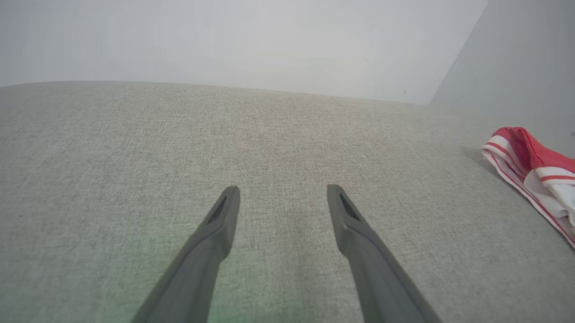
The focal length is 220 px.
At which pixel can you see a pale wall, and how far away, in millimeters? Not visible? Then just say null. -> column 224, row 40, 436 millimetres
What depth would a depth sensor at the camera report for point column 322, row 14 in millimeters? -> 439
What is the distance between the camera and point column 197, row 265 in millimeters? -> 66
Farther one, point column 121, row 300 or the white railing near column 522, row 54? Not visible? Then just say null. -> null
